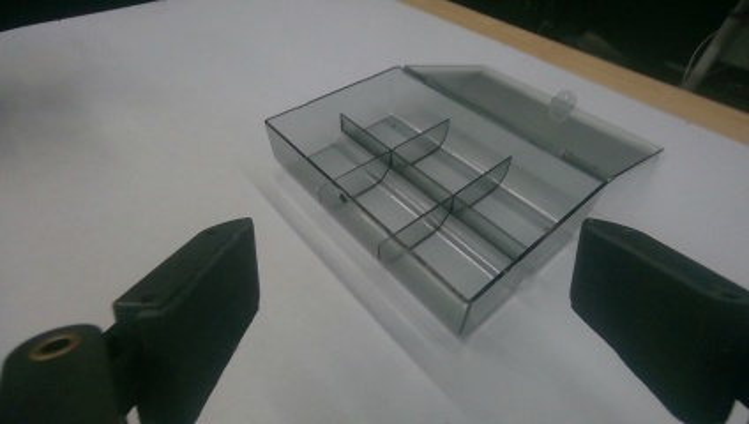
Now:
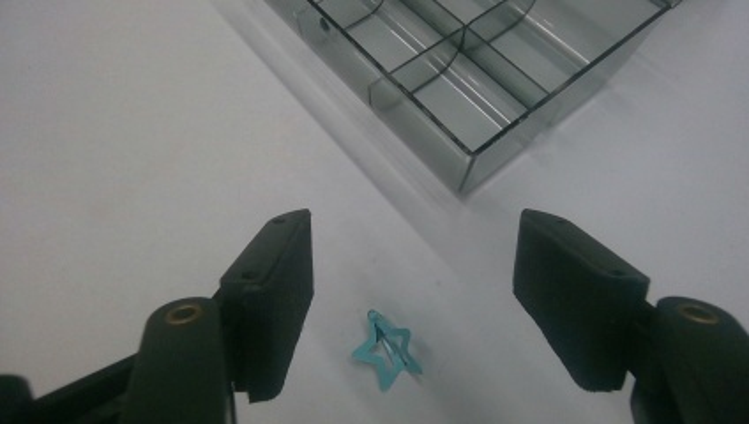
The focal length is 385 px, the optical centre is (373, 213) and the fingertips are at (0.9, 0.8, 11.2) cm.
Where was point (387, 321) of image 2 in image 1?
out of view
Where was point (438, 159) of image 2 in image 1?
[440, 305]
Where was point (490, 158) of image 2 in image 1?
[484, 303]
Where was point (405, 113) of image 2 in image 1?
[408, 266]
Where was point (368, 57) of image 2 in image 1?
[378, 223]
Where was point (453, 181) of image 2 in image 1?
[453, 323]
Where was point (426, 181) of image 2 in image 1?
[430, 324]
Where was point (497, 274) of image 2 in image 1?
[502, 412]
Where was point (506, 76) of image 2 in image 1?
[490, 233]
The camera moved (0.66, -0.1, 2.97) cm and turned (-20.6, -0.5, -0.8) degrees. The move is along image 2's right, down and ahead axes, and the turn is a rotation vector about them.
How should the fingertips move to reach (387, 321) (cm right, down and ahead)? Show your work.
Match in image 1: out of view, so can't triangulate
Estimated depth: about 15.6 cm
Right of the camera = (x - centre x) * depth / focal length = (387 - 373) * 15.6 / 385 = 0.6 cm
Down from the camera = (y - centre y) * depth / focal length = (321 - 213) * 15.6 / 385 = 4.4 cm
Offset = (right, down, depth) - fingertips = (0.6, 4.4, 15.6) - (0.9, 0.8, 11.2) = (-0.3, 3.6, 4.4) cm
Between the fingers? no
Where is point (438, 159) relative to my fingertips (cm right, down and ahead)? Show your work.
Match in image 1: (440, 305)
Lens distortion: small
Corrected for the turn = (440, 305) rotated by (20.6, 0.5, 0.8) degrees = (442, 166)
Parallax in y = 166 - 159 = 7 px, too small to triangulate
Estimated depth: about 17.1 cm
Right of the camera = (x - centre x) * depth / focal length = (438 - 373) * 17.1 / 385 = 2.9 cm
Down from the camera = (y - centre y) * depth / focal length = (159 - 213) * 17.1 / 385 = -2.4 cm
Offset = (right, down, depth) - fingertips = (2.9, -2.4, 17.1) - (0.9, 0.8, 11.2) = (2.0, -3.2, 5.9) cm
Between the fingers? no
